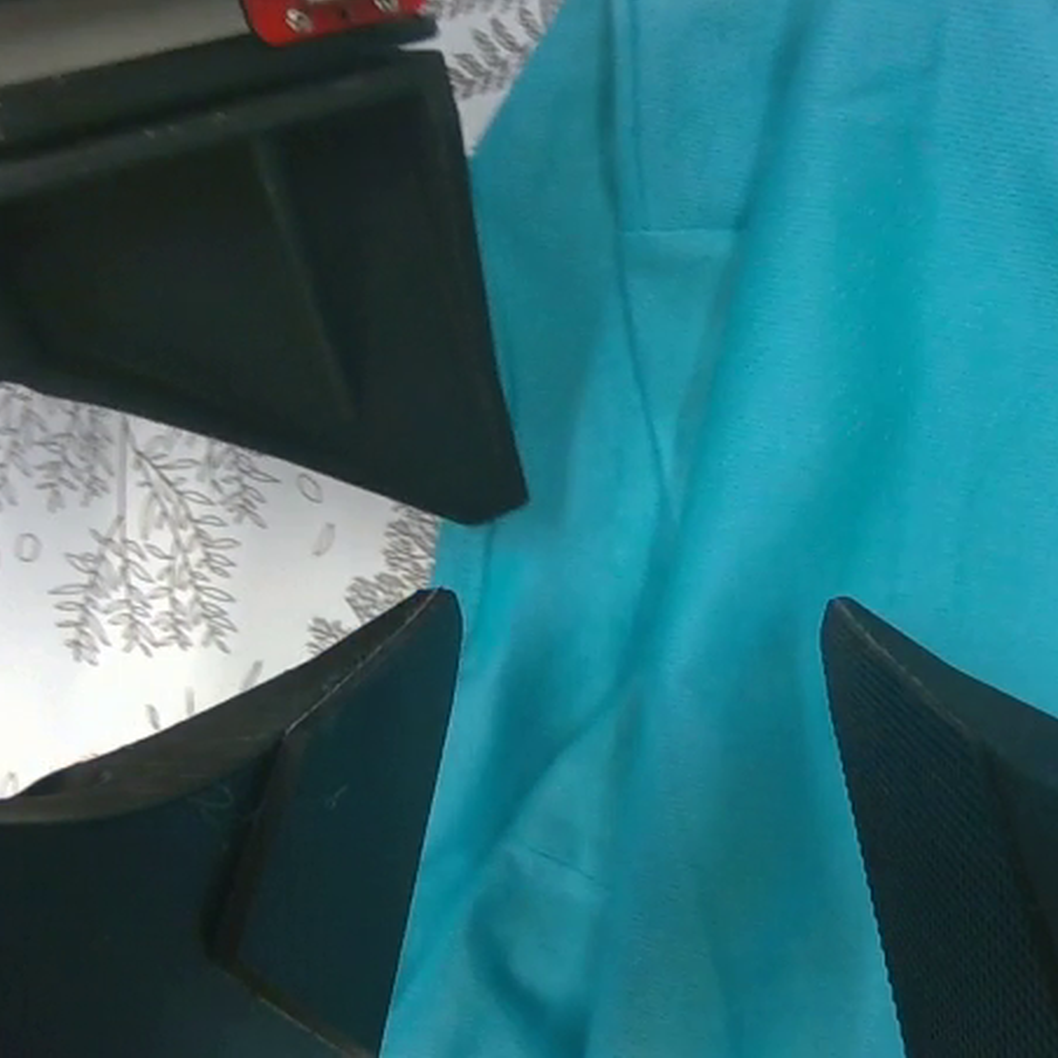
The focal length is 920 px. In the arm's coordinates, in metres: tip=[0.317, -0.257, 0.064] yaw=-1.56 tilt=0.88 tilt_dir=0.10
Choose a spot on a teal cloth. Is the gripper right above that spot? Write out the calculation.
Teal cloth: pixel (953, 284)
Going straight down, the gripper lands at: (650, 597)
Gap right in the picture ~ 0.055 m
Gap up in the picture ~ 0.056 m
Picture right, in the arm's axes = (cos(yaw), sin(yaw)) = (cos(-1.56), sin(-1.56)) = (0.011, -1.000)
Picture up, in the arm's axes = (-sin(yaw), cos(yaw)) = (1.000, 0.011)
Move = gap right * picture right + gap up * picture up = 0.055 * (0.011, -1.000) + 0.056 * (1.000, 0.011) = (0.057, -0.054) m
Target = tip + move = (0.317, -0.257) + (0.057, -0.054) = (0.374, -0.311) m
Length of the move = sqrt(0.057**2 + (-0.054)**2) = 0.079 m
Lined up (within 0.02 m)? 0.079 >= 0.02, so no
